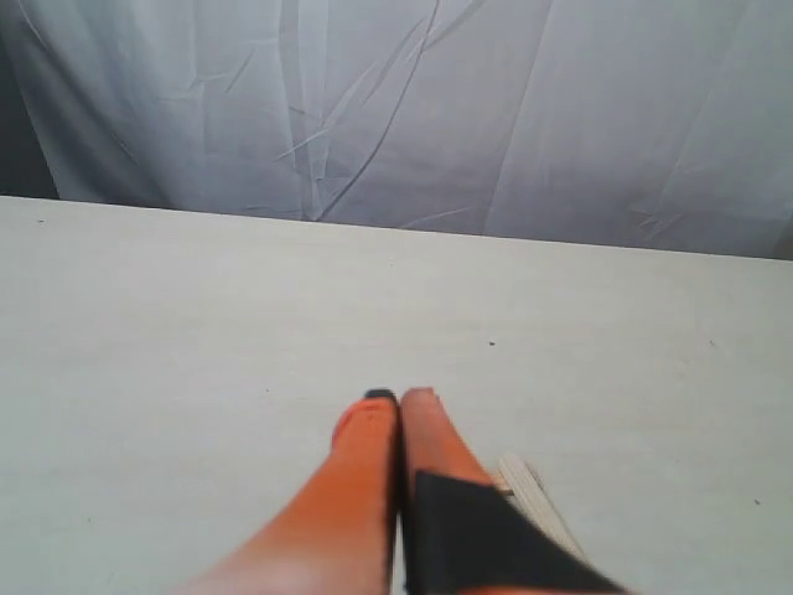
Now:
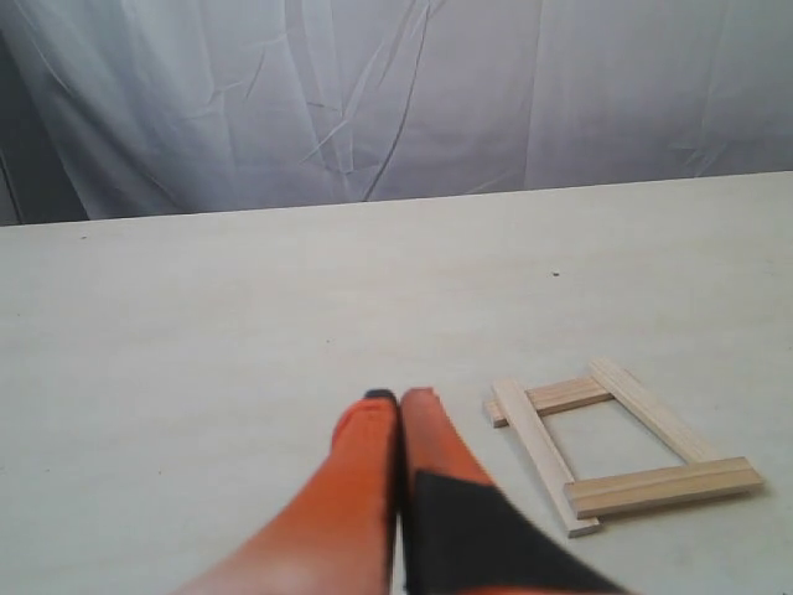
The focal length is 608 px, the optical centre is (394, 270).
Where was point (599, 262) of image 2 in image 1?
[534, 335]
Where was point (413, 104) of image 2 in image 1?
[393, 127]
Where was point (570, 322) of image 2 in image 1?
[493, 403]
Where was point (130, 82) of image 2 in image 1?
[109, 50]
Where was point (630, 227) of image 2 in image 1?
[570, 298]
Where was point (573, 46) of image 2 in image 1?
[557, 102]
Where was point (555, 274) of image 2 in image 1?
[491, 343]
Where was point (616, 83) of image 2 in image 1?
[590, 143]
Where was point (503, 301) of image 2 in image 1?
[437, 369]
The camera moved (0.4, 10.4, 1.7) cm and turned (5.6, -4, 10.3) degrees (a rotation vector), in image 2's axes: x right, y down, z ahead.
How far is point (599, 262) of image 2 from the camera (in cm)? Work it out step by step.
Match in image 1: (534, 335)
Lens distortion: small
Corrected for the turn = (534, 335) rotated by (-5.6, 4, -10.3) degrees = (597, 366)
Shift in y = 366 - 262 = 104 px
Pixels from centre = 366 - 270 = 96 px
Depth = (focal length × move down - pixels from centre × move ahead) / shift = (608 × 10.4 - 96 × 1.7) / 104 = (6323.2 - 163.2) / 104 = 6160 / 104 = 59.2 cm
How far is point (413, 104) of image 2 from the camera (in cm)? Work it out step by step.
Match in image 1: (393, 127)
Lens distortion: small
Corrected for the turn = (393, 127) rotated by (-5.6, 4, -10.3) degrees = (415, 187)
Shift in y = 187 - 104 = 83 px
Pixels from centre = 187 - 270 = -83 px
Depth = (focal length × move down - pixels from centre × move ahead) / shift = (608 × 10.4 - (-83) × 1.7) / 83 = (6323.2 - (-141.1)) / 83 = 6464.3 / 83 = 77.9 cm
